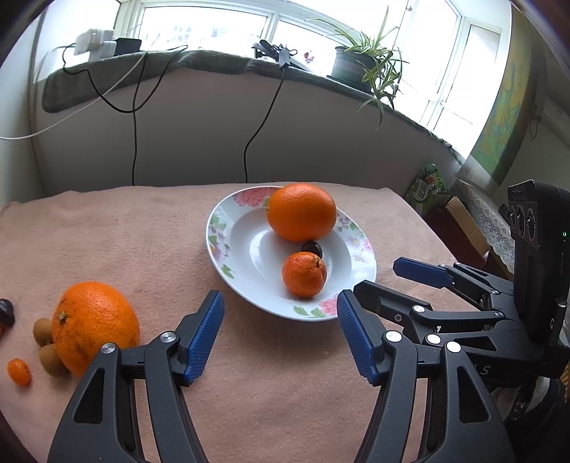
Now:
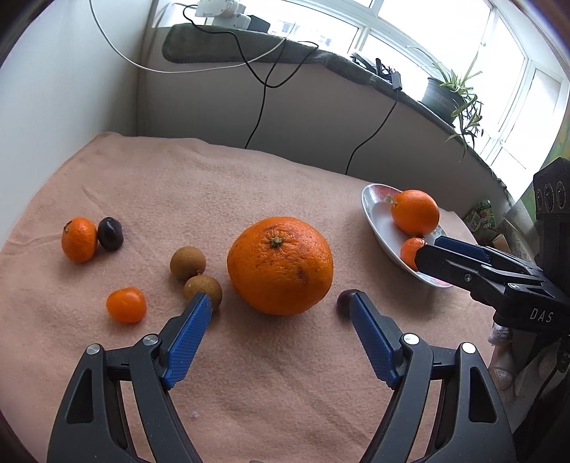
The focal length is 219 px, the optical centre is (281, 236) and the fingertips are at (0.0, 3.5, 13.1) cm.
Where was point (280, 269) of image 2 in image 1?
[65, 345]
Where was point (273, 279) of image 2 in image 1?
[64, 354]
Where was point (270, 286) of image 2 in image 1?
[66, 359]
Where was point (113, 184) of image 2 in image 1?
[5, 261]
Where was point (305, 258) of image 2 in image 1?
[79, 334]
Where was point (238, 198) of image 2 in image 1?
[86, 254]
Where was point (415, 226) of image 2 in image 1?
[300, 232]
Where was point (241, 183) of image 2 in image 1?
[92, 234]
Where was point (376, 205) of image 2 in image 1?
[245, 217]
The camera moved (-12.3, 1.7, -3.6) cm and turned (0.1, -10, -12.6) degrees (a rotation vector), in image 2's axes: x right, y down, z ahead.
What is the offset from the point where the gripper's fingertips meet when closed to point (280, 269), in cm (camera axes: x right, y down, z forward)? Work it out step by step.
In image 1: (65, 345)
Lens distortion: too large to triangulate
Depth ≈ 12.4 cm
Right of the camera = (x - centre x) × depth / focal length = (280 - 281) × 12.4 / 219 = -0.1 cm
Down from the camera = (y - centre y) × depth / focal length = (269 - 236) × 12.4 / 219 = 1.9 cm
Offset = (right, down, depth) - fingertips = (-0.1, 1.9, 12.4) - (0.0, 3.5, 13.1) = (-0.1, -1.6, -0.7) cm
If I closed now, would that point be between the fingertips? maybe
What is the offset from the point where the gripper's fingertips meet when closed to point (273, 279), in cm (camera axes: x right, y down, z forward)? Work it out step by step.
In image 1: (64, 354)
Lens distortion: too large to triangulate
Depth ≈ 12.3 cm
Right of the camera = (x - centre x) × depth / focal length = (273 - 281) × 12.3 / 219 = -0.4 cm
Down from the camera = (y - centre y) × depth / focal length = (279 - 236) × 12.3 / 219 = 2.4 cm
Offset = (right, down, depth) - fingertips = (-0.4, 2.4, 12.3) - (0.0, 3.5, 13.1) = (-0.4, -1.1, -0.8) cm
If I closed now, would that point be between the fingertips? maybe
